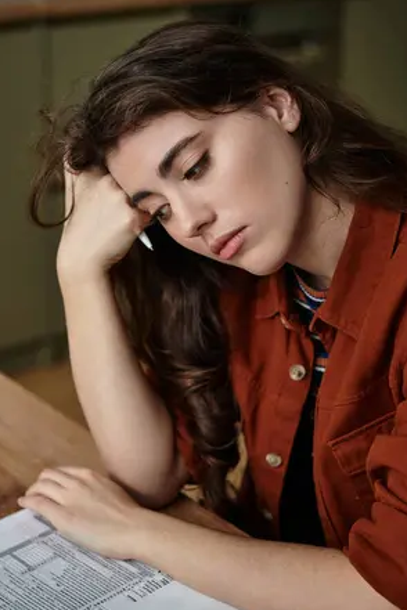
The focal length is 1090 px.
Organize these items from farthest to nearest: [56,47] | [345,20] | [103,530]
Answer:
[345,20] > [56,47] > [103,530]

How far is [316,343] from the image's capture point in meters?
1.35

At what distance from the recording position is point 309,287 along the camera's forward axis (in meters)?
1.37

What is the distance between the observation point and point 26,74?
2.83m

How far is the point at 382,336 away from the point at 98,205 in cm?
38

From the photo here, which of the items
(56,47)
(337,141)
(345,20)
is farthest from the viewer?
(345,20)

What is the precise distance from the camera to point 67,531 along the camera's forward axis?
1113 millimetres

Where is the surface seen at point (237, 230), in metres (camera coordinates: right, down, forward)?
(0.04, -0.08, 1.19)

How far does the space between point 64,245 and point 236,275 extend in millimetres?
227

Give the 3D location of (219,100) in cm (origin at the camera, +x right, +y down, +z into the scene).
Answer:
(2, -22, 116)

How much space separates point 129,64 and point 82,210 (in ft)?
0.71

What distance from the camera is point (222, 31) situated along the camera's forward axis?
1227 mm

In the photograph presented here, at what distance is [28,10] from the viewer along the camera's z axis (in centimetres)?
275

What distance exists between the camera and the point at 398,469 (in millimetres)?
1025

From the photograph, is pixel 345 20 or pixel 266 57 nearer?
pixel 266 57

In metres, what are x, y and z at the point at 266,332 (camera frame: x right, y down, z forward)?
(0.08, 0.04, 1.38)

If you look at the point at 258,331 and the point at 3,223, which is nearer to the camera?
the point at 258,331

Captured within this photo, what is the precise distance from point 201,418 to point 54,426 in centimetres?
20

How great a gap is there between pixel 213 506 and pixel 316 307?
1.00ft

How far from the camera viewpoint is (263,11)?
10.6ft

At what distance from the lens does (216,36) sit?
4.00 feet

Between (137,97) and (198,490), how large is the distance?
542mm

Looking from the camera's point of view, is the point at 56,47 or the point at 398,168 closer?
the point at 398,168
